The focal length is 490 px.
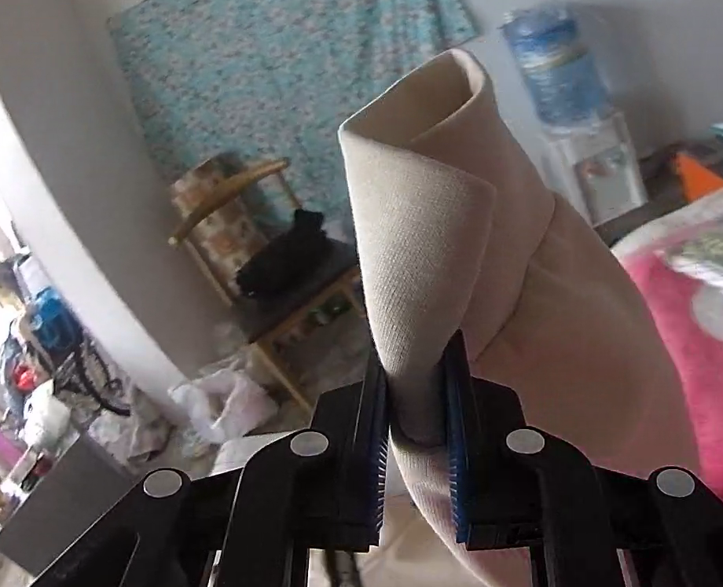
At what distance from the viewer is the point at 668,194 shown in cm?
142.3

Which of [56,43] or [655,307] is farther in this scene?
[56,43]

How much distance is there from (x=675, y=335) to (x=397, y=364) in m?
0.44

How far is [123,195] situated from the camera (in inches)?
66.44

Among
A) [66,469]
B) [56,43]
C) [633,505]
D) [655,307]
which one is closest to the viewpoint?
[633,505]

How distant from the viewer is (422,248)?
4.10 inches

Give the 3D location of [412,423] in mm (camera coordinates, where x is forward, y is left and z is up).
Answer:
(109, -11, -30)

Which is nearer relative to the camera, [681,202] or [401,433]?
[401,433]

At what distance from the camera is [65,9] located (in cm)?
152.1

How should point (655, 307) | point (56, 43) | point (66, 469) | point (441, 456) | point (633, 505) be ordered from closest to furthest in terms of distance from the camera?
point (633, 505), point (441, 456), point (655, 307), point (66, 469), point (56, 43)

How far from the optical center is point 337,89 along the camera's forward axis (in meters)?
1.62

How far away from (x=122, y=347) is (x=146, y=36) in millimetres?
1212

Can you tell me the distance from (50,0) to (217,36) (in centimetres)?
84.2

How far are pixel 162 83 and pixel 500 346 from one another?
196.6 centimetres

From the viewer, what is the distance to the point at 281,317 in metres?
1.26

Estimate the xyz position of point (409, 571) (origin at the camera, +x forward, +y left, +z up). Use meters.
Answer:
(0.441, -0.039, -0.290)

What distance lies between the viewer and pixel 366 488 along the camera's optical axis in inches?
3.09

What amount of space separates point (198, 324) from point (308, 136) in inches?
33.26

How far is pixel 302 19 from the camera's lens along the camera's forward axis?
150.0 cm

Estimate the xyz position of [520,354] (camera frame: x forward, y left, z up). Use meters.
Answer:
(0.132, -0.045, -0.018)

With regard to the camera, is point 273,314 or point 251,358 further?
point 251,358

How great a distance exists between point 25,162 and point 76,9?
80.2 centimetres

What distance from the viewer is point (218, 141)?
70.48 inches
